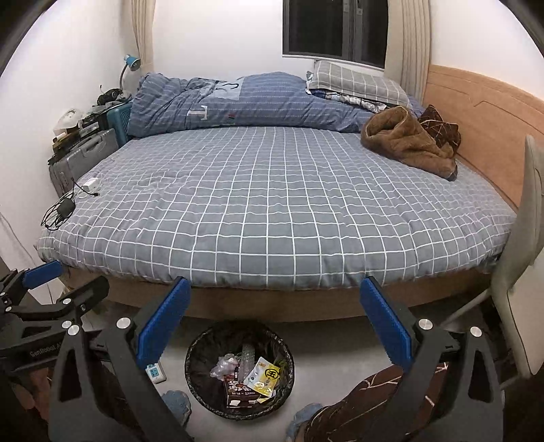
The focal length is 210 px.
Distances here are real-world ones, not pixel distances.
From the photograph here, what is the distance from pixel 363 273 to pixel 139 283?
0.515m

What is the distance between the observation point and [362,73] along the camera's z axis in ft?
3.436

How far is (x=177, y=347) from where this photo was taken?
0.650 meters

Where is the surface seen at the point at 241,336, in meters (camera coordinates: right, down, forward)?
(-0.104, 0.339, 0.543)

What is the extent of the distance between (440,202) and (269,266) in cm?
55.3

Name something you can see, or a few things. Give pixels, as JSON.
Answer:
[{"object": "white chair", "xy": [524, 255]}]

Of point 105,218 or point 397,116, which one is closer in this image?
point 105,218

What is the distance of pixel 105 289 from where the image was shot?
11.8 cm

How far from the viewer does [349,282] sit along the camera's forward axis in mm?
381

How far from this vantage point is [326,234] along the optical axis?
1.333ft

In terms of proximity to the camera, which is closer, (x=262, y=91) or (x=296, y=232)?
(x=296, y=232)

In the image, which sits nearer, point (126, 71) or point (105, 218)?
point (105, 218)

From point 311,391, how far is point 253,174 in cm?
75.6

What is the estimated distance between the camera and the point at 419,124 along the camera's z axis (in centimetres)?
72.2

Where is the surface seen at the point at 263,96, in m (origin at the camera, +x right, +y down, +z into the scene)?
(-0.070, -0.672, 0.981)

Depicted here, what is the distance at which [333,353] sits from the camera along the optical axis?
0.655 metres

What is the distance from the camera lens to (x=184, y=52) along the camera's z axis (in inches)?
41.16

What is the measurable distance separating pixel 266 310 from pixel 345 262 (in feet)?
0.763
